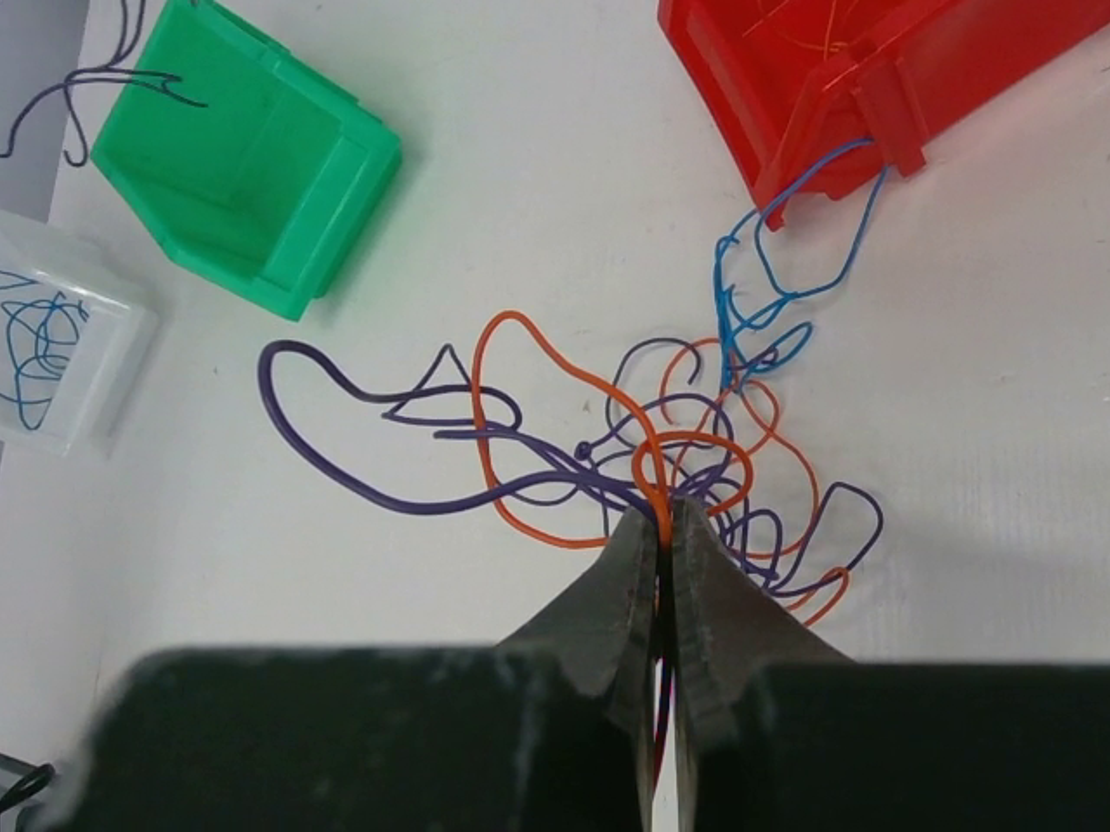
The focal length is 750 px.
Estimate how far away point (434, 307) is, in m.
0.407
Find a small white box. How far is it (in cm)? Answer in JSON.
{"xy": [47, 325], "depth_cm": 53.2}
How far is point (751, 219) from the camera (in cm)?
32.4
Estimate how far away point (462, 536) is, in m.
0.371
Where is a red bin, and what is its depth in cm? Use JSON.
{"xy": [822, 73], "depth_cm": 23.1}
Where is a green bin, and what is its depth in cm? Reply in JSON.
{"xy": [252, 174], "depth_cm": 50.0}
